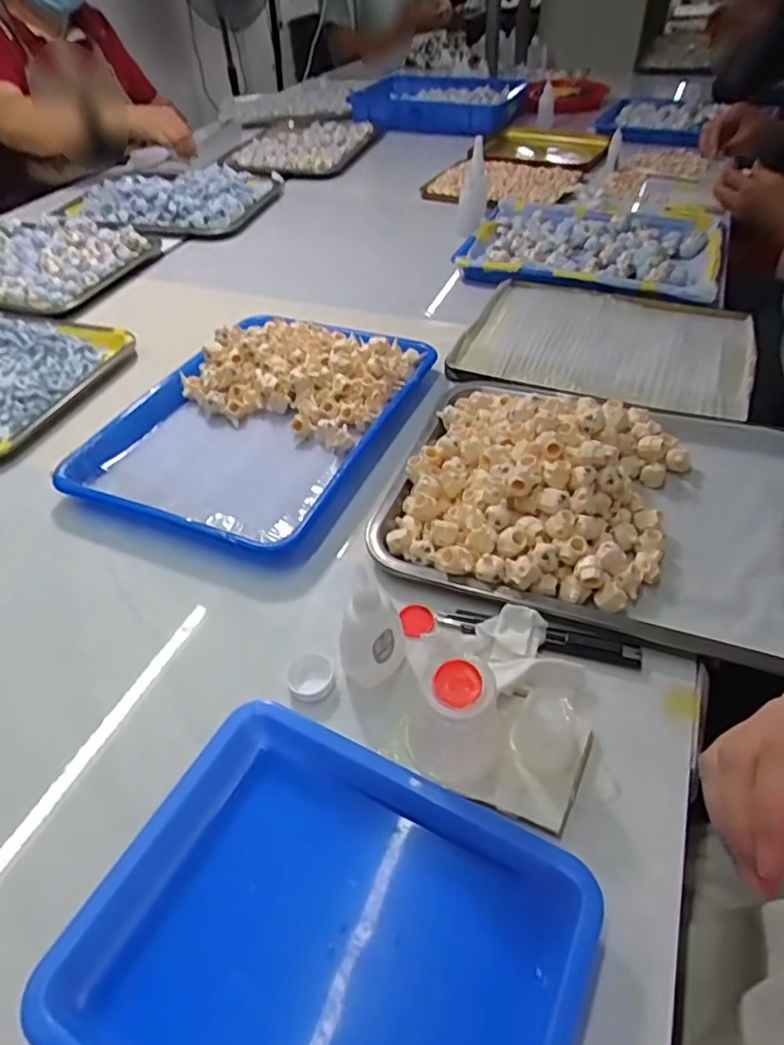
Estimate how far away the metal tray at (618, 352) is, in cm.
67.5
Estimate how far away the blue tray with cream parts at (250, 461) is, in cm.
58.1
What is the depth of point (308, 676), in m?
0.385
